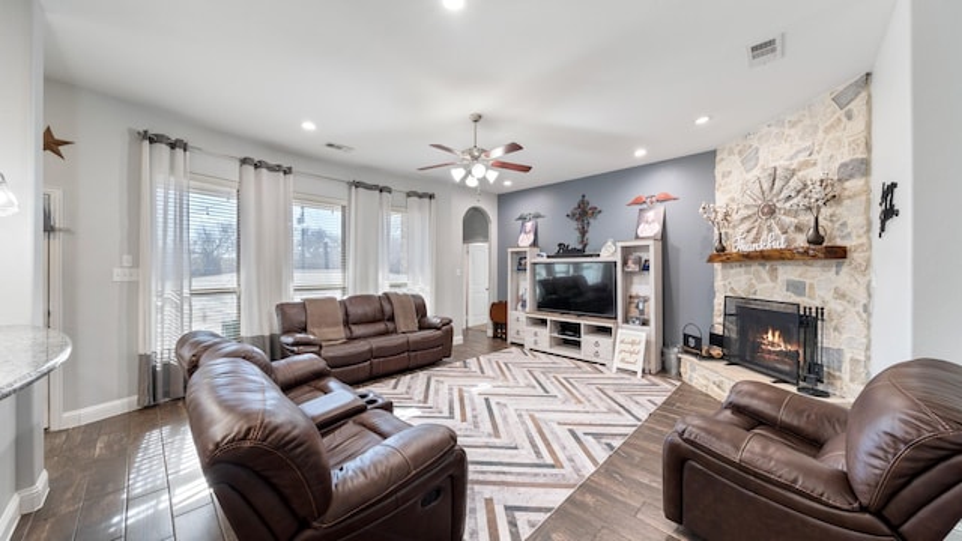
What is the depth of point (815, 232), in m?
2.885
